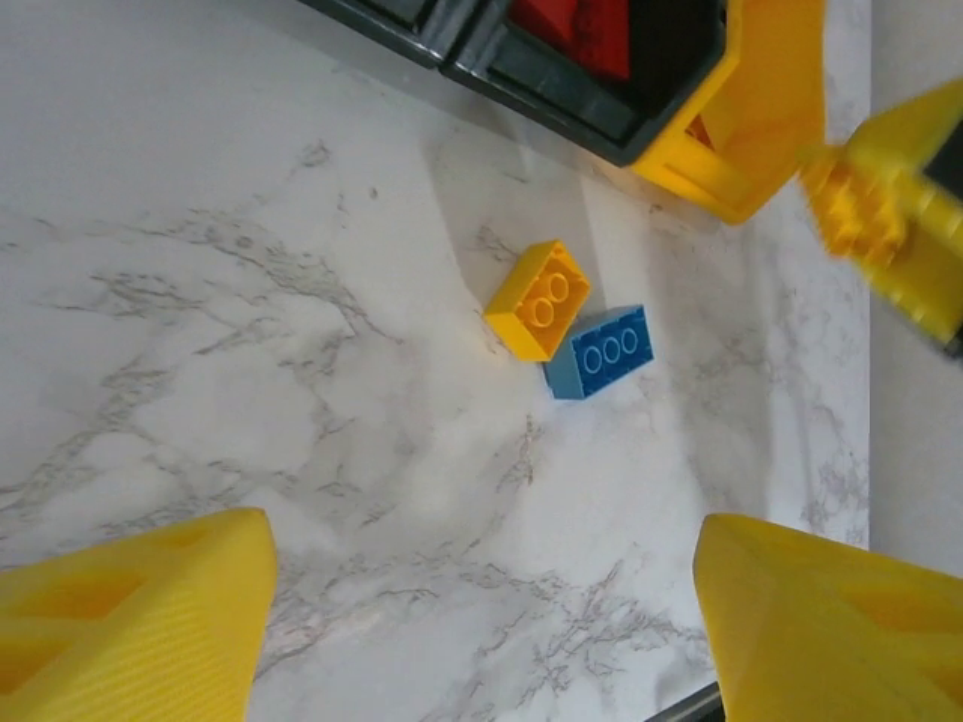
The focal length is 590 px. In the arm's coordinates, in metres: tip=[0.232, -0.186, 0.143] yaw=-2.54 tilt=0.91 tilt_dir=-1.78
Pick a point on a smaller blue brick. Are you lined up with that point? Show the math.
Smaller blue brick: at (604, 346)
Going straight down, the gripper lands at: (213, 461)
Error right in the image ~ 0.177 m
Error up in the image ~ 0.047 m
Image right, in the arm's axes = (cos(yaw), sin(yaw)) = (cos(-2.54), sin(-2.54)) = (-0.824, -0.566)
Image up, in the arm's axes = (-sin(yaw), cos(yaw)) = (0.566, -0.824)
Move = error right * image right + error up * image up = 0.177 * (-0.824, -0.566) + 0.047 * (0.566, -0.824) = (-0.119, -0.139) m
New position = tip + move = (0.232, -0.186) + (-0.119, -0.139) = (0.113, -0.325) m
Distance to move = sqrt((-0.119)**2 + (-0.139)**2) = 0.183 m
Lined up (within 0.02 m)? 0.183 >= 0.02, so no
